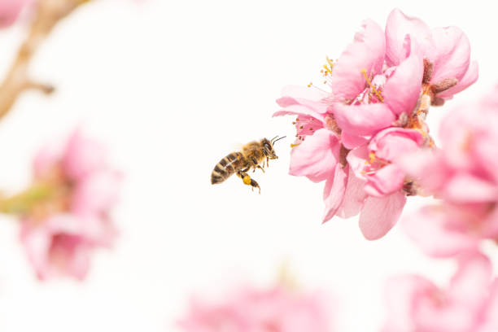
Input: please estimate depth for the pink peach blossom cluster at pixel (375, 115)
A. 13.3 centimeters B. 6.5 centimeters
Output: A. 13.3 centimeters
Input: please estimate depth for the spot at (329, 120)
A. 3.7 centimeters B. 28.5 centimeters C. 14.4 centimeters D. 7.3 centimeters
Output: C. 14.4 centimeters
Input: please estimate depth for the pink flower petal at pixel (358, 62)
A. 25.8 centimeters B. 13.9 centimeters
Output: B. 13.9 centimeters
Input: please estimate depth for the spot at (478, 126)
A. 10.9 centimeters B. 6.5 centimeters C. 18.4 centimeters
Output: A. 10.9 centimeters
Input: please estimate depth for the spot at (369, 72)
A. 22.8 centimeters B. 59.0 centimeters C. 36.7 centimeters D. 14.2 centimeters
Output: D. 14.2 centimeters
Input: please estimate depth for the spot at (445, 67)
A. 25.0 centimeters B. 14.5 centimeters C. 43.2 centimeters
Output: B. 14.5 centimeters
